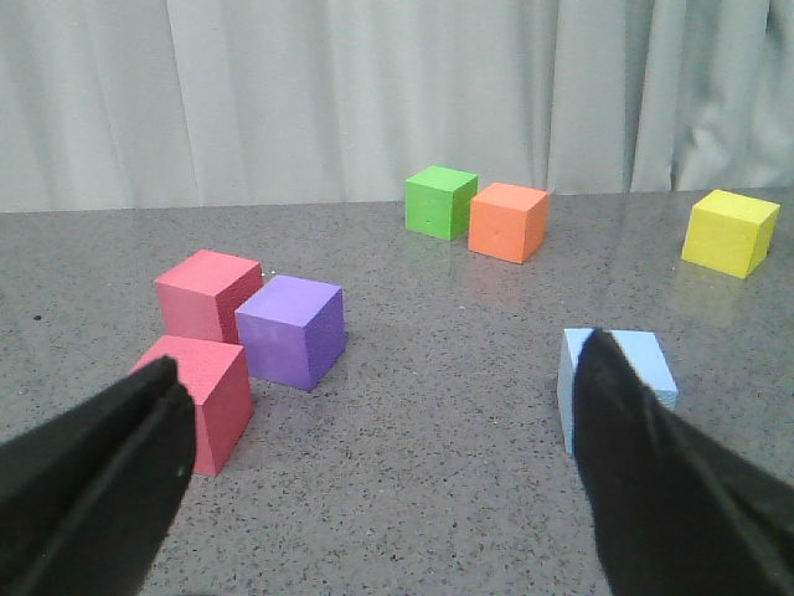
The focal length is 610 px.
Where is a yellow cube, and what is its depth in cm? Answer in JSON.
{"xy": [728, 235], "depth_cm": 59.0}
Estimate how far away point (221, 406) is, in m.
0.39
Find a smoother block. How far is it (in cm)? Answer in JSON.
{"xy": [439, 193], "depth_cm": 66.2}
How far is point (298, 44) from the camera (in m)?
0.70
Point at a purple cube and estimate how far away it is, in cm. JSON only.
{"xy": [290, 323], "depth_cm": 43.7}
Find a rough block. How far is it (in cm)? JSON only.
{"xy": [211, 366], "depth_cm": 39.4}
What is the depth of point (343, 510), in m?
0.37
